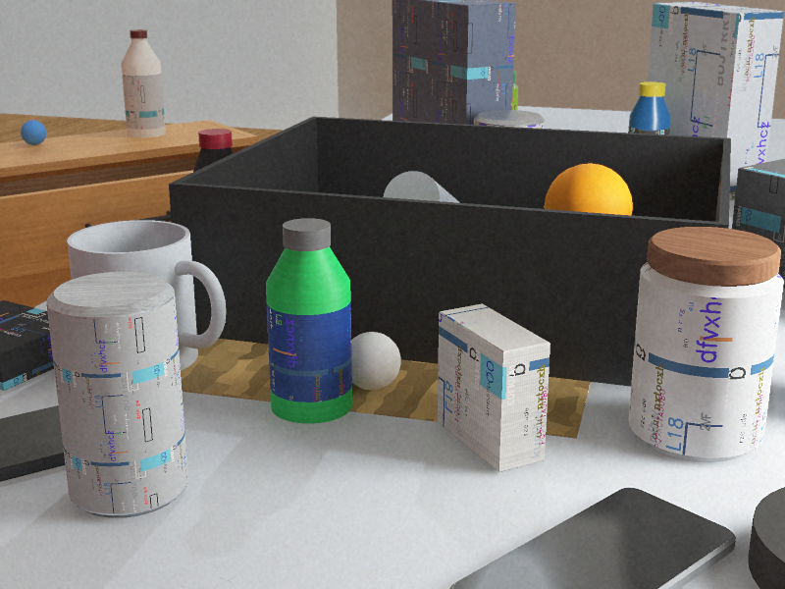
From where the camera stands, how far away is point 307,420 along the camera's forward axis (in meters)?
0.686

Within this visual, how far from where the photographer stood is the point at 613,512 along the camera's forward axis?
22.41 inches

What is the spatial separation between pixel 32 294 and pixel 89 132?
4.359 metres

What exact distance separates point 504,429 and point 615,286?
158 millimetres

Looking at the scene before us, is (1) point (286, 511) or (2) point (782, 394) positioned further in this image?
(2) point (782, 394)

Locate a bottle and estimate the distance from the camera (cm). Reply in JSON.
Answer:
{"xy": [309, 327], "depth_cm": 66.4}

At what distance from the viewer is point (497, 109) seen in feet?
3.867

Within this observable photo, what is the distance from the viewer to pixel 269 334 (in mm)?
684

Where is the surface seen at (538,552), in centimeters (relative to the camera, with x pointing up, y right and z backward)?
(-12.9, 7.3, -53.4)

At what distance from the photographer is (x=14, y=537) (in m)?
0.563

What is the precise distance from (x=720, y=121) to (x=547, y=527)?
30.25 inches

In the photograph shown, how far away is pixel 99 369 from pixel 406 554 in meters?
0.184

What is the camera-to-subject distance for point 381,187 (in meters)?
1.063

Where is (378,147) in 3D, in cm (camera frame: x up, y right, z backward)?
(14.4, -1.4, -105.0)

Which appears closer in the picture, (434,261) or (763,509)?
(763,509)

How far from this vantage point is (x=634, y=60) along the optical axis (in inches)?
165.29

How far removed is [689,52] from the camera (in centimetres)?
124.1

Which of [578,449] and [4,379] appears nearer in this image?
[578,449]

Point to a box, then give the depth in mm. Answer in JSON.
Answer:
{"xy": [718, 74], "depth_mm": 1200}
